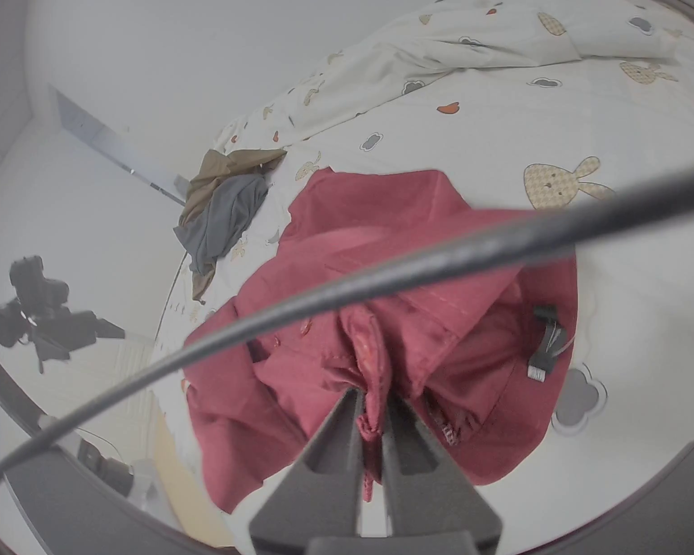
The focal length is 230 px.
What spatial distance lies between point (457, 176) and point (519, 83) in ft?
0.621

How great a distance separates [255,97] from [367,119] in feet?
3.291

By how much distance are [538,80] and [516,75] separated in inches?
1.48

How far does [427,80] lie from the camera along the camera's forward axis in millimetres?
330

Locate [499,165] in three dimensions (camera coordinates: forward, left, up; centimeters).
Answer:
(19.0, -15.3, 11.3)

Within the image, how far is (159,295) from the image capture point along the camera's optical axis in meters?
2.502

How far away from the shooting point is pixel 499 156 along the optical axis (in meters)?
0.193

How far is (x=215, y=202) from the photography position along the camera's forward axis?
53.4cm

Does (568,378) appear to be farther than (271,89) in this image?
No

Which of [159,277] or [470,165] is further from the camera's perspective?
[159,277]

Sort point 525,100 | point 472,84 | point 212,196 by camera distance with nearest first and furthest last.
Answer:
point 525,100
point 472,84
point 212,196

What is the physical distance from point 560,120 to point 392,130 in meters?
0.248

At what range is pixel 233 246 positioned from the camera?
22.87 inches

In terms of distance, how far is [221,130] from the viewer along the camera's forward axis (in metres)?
1.200

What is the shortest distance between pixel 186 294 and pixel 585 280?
1.003 meters

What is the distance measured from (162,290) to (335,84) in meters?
3.139

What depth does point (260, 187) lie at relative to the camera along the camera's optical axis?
1.906ft

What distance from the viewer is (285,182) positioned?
0.530m

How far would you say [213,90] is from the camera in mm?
972

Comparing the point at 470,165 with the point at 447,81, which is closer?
the point at 470,165

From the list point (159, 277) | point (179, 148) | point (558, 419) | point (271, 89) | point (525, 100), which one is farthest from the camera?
point (159, 277)

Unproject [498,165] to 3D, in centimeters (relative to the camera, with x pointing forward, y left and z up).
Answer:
(19.2, -15.2, 11.5)

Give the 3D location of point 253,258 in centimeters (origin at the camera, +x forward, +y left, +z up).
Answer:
(46.8, 19.4, 3.7)
